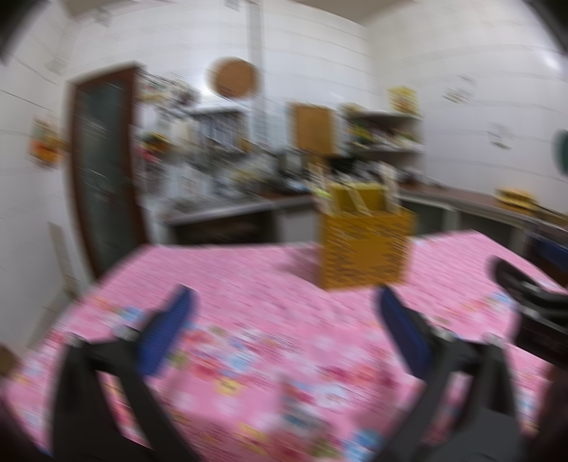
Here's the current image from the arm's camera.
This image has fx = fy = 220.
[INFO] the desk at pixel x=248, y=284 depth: 37.6 cm
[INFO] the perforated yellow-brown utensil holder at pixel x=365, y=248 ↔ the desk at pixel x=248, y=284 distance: 20.9 cm
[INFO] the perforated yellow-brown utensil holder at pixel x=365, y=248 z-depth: 32.7 cm
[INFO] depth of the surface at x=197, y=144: 135.8 cm
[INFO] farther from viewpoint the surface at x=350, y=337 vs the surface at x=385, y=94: The surface at x=385, y=94
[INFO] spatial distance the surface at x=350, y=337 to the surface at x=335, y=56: 235.4 cm
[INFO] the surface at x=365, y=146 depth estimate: 174.6 cm
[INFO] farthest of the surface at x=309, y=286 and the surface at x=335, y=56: The surface at x=335, y=56
